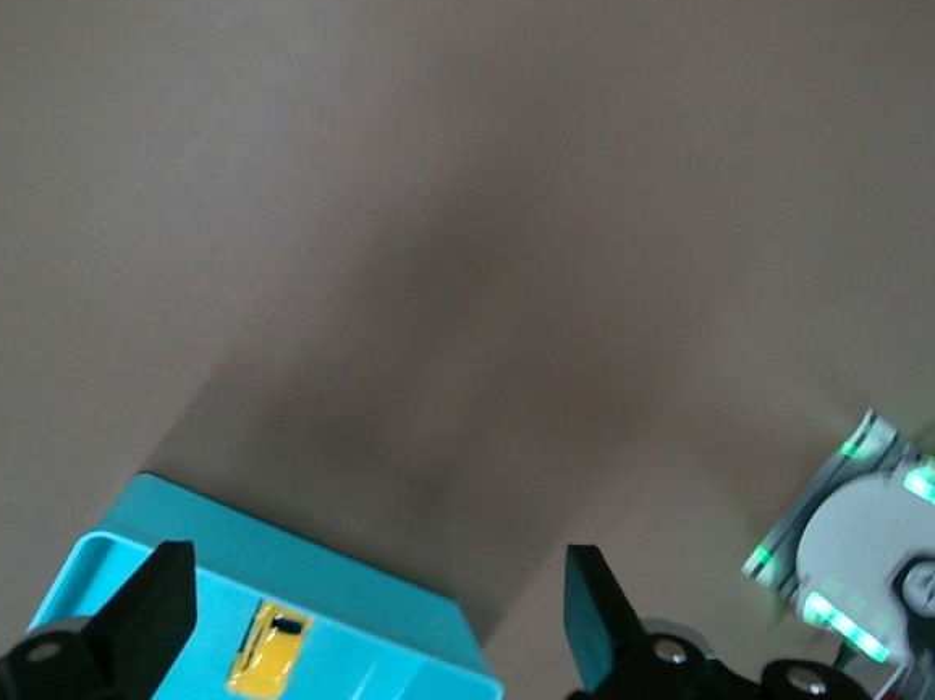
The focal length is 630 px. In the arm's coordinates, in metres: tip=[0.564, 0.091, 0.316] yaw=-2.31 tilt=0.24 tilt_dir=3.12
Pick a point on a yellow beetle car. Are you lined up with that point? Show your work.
Yellow beetle car: at (264, 663)
Going straight down, the gripper lands at: (339, 289)
Gap right in the image ≈ -0.077 m
Gap up in the image ≈ -0.295 m
Image right, in the arm's axes = (cos(yaw), sin(yaw)) = (cos(-2.31), sin(-2.31)) = (-0.674, -0.739)
Image up, in the arm's axes = (-sin(yaw), cos(yaw)) = (0.739, -0.674)
Move = gap right × image right + gap up × image up = -0.077 × (-0.674, -0.739) + (-0.295) × (0.739, -0.674) = (-0.166, 0.256) m
Target = tip + move = (0.564, 0.091) + (-0.166, 0.256) = (0.398, 0.347) m
Length of the move = √((-0.166)² + 0.256²) = 0.305 m
Lined up (within 0.02 m)? 0.305 ≥ 0.02, so no
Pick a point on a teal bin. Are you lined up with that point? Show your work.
Teal bin: at (387, 639)
Going straight down, the gripper lands at: (339, 289)
Gap right in the image ≈ 0.017 m
Gap up in the image ≈ -0.229 m
Image right, in the arm's axes = (cos(yaw), sin(yaw)) = (cos(-2.31), sin(-2.31)) = (-0.674, -0.739)
Image up, in the arm's axes = (-sin(yaw), cos(yaw)) = (0.739, -0.674)
Move = gap right × image right + gap up × image up = 0.017 × (-0.674, -0.739) + (-0.229) × (0.739, -0.674) = (-0.181, 0.142) m
Target = tip + move = (0.564, 0.091) + (-0.181, 0.142) = (0.383, 0.233) m
Length of the move = √((-0.181)² + 0.142²) = 0.230 m
Lined up (within 0.02 m)? 0.230 ≥ 0.02, so no
